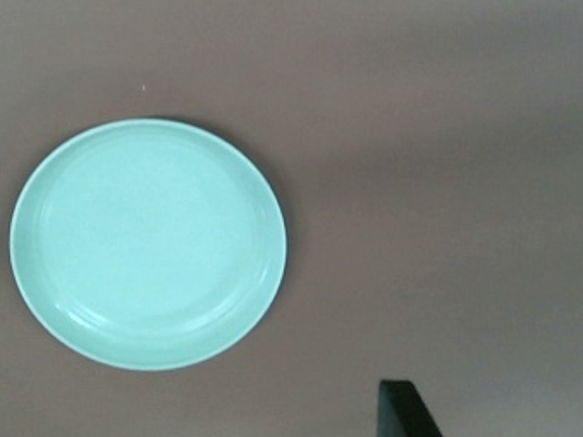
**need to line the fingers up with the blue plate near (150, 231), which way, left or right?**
The blue plate near (150, 231)? left.

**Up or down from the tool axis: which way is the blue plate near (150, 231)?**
Move down.

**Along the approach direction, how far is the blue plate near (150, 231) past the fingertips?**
Still 33 centimeters.

